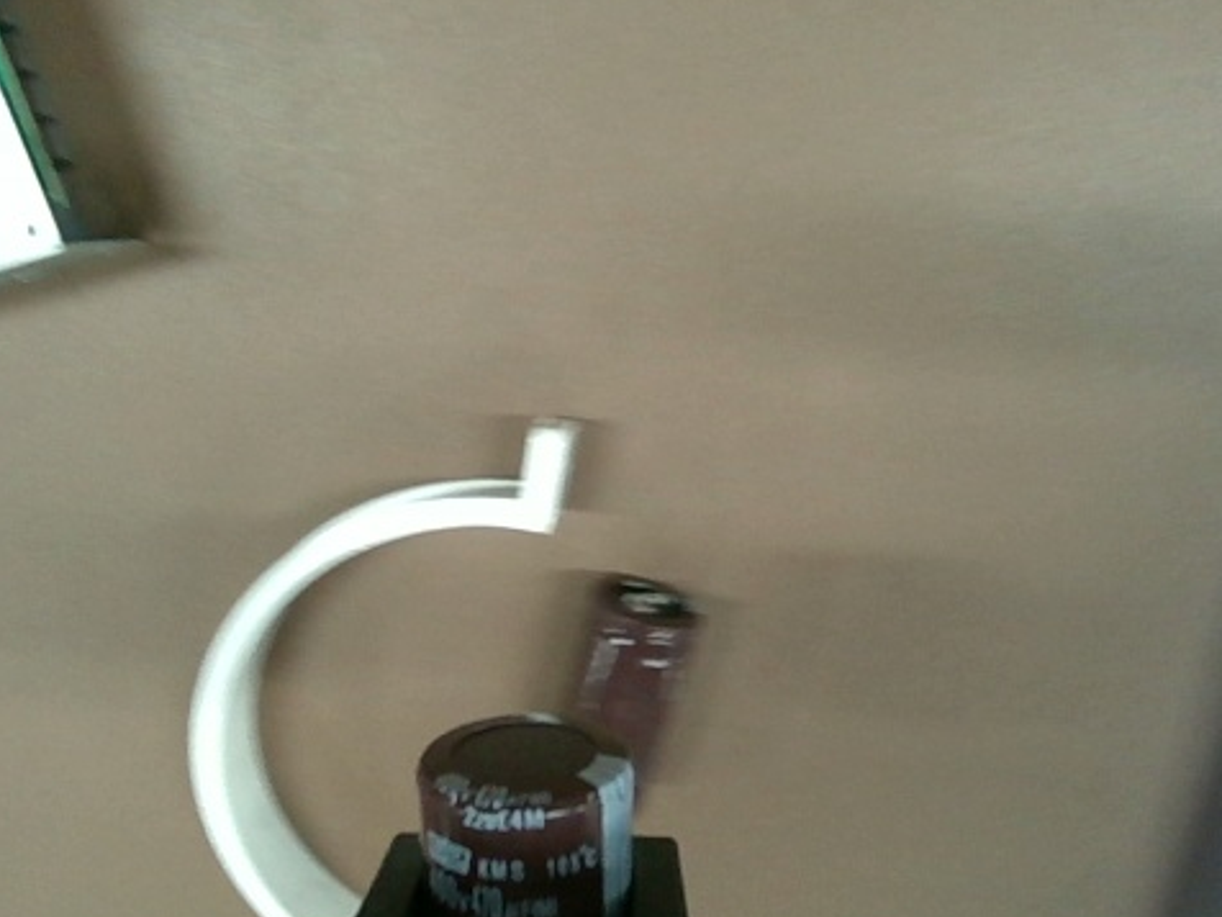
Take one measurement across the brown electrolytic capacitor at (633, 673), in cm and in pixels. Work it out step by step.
True span: about 2.5 cm
Opposite edges: (585, 659), (678, 686)
Span in pixels = sqrt((678 - 585)^2 + (686 - 659)^2) = 97 px
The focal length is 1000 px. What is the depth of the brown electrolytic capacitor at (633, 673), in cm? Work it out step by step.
Depth = focal length * true span / span in pixels = 1000 * 2.5 / 97 = 25.8 cm
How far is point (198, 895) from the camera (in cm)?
31.8
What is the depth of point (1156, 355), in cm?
24.6
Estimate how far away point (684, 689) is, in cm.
28.4
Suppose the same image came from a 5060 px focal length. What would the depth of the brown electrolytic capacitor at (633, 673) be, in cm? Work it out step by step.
Depth = focal length * true span / span in pixels = 5060 * 2.5 / 97 = 130.4 cm
